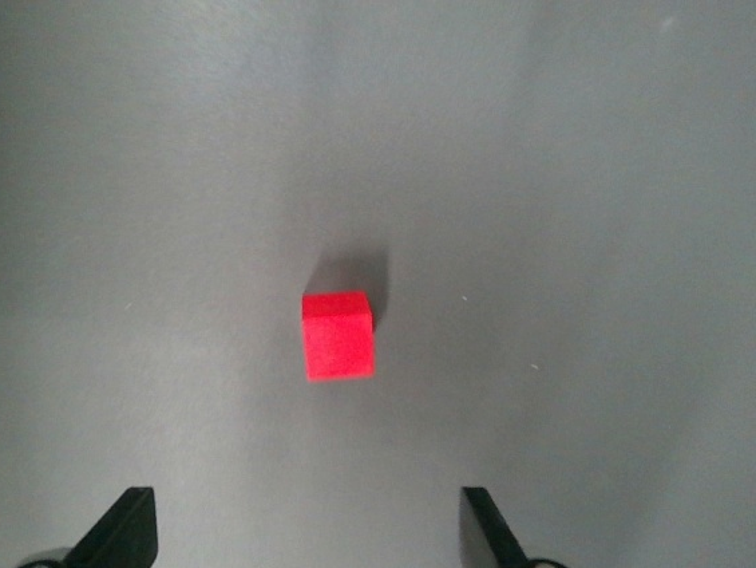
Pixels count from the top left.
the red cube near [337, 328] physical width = 3 centimeters.
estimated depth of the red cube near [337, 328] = 25 centimeters.
